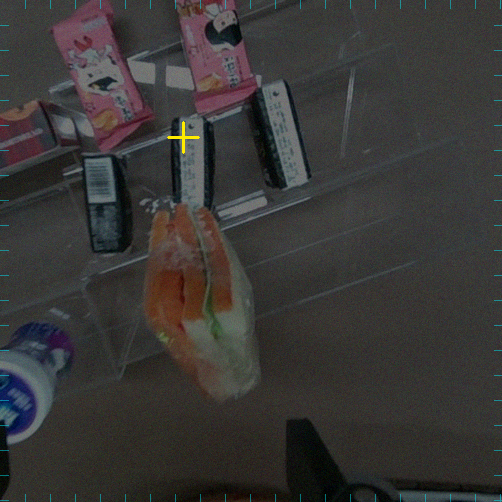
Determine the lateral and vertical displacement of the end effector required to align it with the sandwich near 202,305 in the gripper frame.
Right: 2 cm / up: 2 cm.

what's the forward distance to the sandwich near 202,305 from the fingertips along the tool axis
About 10 cm.

